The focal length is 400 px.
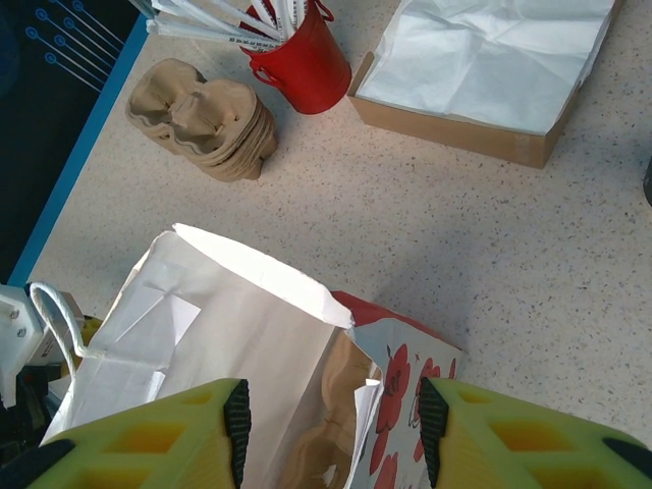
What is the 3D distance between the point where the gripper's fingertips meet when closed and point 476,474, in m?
0.039

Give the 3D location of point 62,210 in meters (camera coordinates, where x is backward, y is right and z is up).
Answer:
(-0.709, -0.475, 0.069)

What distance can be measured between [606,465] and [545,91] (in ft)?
1.228

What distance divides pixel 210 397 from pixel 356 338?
6.8 cm

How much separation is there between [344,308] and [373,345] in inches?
0.68

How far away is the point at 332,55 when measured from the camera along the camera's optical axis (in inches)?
18.35

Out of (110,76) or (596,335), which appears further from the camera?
(110,76)

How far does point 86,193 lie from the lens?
2.273 feet

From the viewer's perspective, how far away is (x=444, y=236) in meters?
0.397

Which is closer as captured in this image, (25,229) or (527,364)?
(527,364)

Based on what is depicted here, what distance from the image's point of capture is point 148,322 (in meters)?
0.207

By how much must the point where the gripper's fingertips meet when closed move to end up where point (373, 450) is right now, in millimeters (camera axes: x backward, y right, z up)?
(-60, 16, -43)

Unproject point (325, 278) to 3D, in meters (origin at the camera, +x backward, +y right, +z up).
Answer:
(-0.441, -0.002, -0.033)

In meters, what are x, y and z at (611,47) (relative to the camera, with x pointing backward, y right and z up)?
(-0.381, 0.274, 0.194)

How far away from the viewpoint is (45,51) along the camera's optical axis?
2.290ft

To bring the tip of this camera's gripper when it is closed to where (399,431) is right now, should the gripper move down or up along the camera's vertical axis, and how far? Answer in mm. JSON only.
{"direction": "down", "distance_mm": 51}

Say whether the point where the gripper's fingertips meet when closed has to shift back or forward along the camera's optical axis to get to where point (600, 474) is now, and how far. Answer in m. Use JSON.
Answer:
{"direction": "back", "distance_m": 0.038}

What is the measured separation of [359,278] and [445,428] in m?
0.349

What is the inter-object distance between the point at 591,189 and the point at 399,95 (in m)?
0.202

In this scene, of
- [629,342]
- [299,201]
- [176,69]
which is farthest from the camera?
[176,69]

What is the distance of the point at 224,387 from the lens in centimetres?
8.3

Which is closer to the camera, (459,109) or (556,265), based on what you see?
(556,265)

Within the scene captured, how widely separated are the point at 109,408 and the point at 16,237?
2.340ft

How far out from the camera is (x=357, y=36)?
0.527m

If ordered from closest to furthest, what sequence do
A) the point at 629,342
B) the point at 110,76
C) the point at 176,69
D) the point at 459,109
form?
the point at 629,342
the point at 459,109
the point at 176,69
the point at 110,76

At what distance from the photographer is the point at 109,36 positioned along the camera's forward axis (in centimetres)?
77.9

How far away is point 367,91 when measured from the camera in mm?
431
